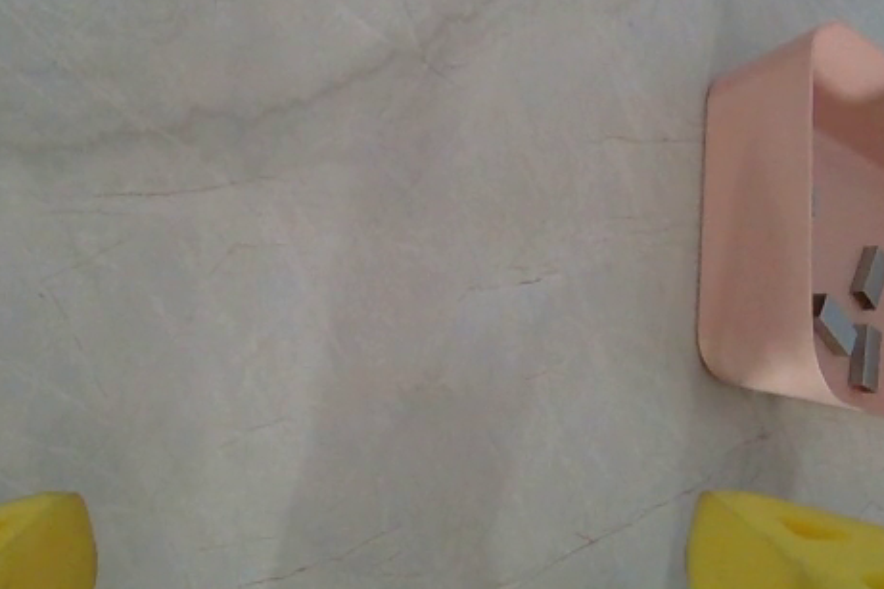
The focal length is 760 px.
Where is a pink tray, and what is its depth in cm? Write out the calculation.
Position in the image: (840, 154)
Opposite edges: (852, 406), (864, 41)
Span in pixels = √((864 - 852)² + (406 - 41)²) = 365 px
Physical span ≈ 14.8 cm
Depth = focal length × physical span / span in pixels = 760 × 14.8 / 365 = 30.8 cm
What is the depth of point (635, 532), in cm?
23.5
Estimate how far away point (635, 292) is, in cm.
24.8
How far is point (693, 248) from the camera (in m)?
0.27
